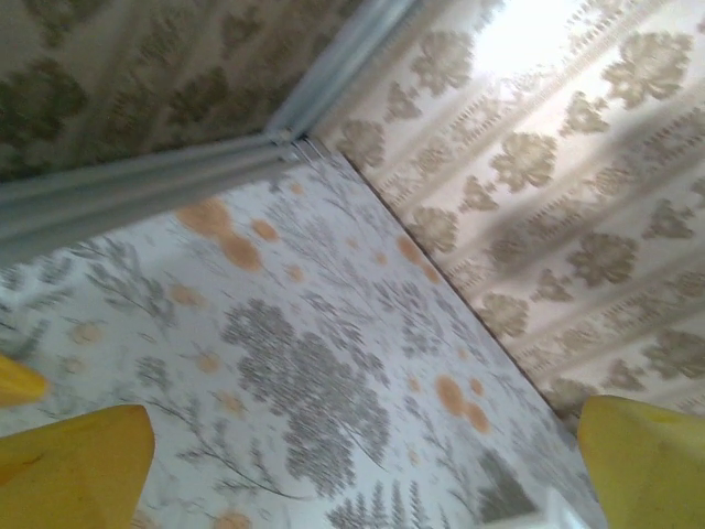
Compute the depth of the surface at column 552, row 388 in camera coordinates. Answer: Estimated at 55.7 cm.
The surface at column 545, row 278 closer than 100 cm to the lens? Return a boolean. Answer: True
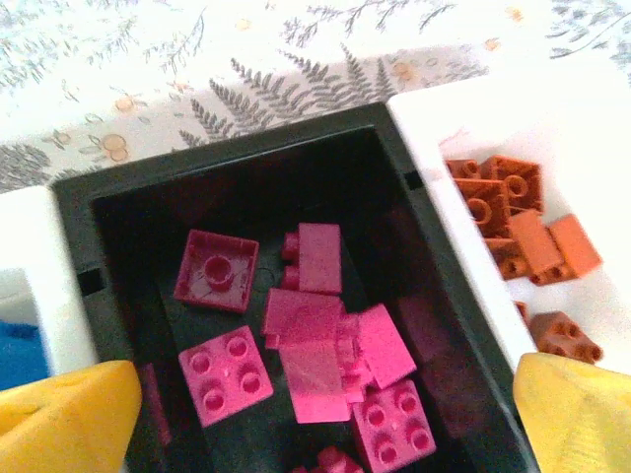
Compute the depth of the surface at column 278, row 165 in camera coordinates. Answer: Estimated at 14.4 cm.
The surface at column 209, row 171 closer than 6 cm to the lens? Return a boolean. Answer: False
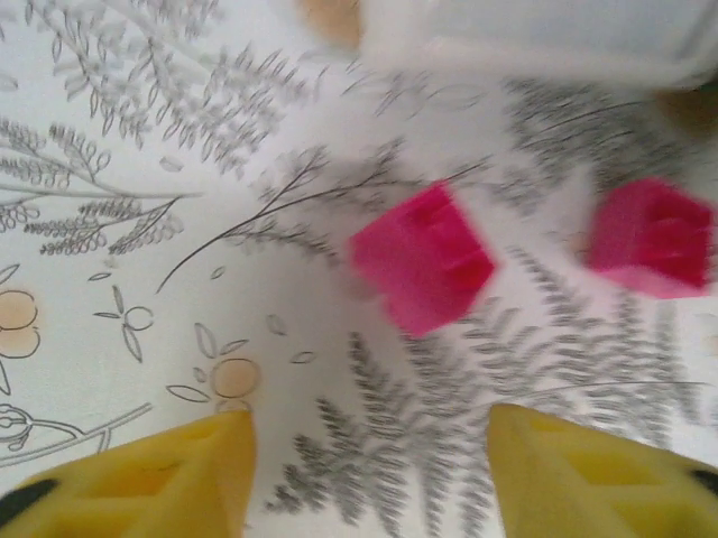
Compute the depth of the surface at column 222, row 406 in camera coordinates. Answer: Estimated at 12.0 cm.
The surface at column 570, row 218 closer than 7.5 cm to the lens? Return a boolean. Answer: False
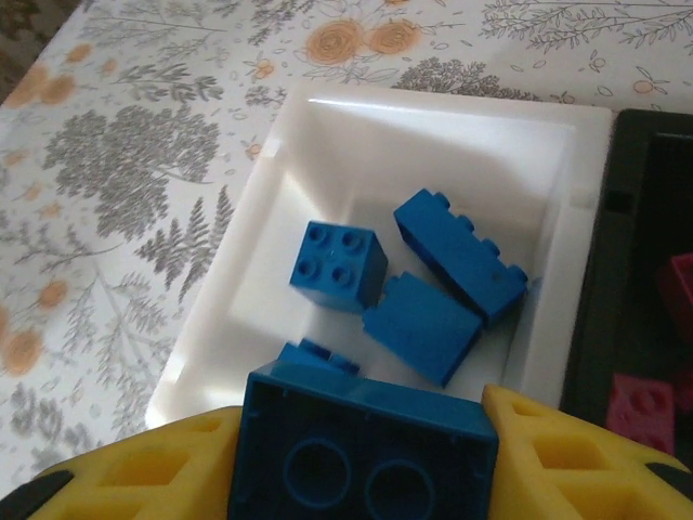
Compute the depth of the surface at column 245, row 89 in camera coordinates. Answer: Estimated at 29.3 cm.
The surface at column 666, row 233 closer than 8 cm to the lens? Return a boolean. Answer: False
